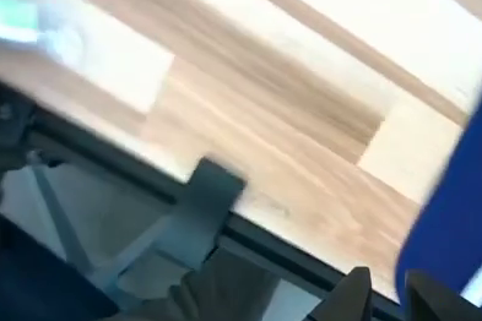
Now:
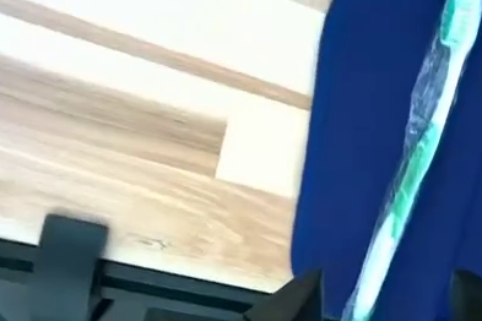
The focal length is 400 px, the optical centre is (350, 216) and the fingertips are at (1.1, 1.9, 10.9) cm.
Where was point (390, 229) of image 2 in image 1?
out of view
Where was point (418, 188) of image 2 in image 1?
out of view
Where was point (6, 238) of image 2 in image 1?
[162, 168]
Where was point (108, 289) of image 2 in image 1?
[225, 239]
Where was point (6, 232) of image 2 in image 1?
[165, 163]
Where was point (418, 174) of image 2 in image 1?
out of view
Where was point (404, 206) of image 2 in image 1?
out of view
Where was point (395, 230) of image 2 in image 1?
out of view
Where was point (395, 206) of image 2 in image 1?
out of view
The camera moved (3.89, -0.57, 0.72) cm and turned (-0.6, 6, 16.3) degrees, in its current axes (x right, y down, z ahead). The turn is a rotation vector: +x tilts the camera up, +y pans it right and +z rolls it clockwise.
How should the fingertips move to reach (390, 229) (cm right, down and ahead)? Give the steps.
Match in image 1: out of view, so can't triangulate
Depth ≈ 19.9 cm
Right of the camera = (x − centre x) × depth / focal length = (390 − 350) × 19.9 / 400 = 2.0 cm
Down from the camera = (y − centre y) × depth / focal length = (229 − 216) × 19.9 / 400 = 0.6 cm
Offset = (right, down, depth) − fingertips = (2.0, 0.6, 19.9) − (1.1, 1.9, 10.9) = (0.9, -1.3, 9.0) cm
Between the fingers? no
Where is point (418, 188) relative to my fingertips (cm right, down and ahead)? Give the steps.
Match in image 1: out of view, so can't triangulate
Depth ≈ 19.5 cm
Right of the camera = (x − centre x) × depth / focal length = (418 − 350) × 19.5 / 400 = 3.3 cm
Down from the camera = (y − centre y) × depth / focal length = (188 − 216) × 19.5 / 400 = -1.4 cm
Offset = (right, down, depth) − fingertips = (3.3, -1.4, 19.5) − (1.1, 1.9, 10.9) = (2.2, -3.3, 8.6) cm
Between the fingers? no
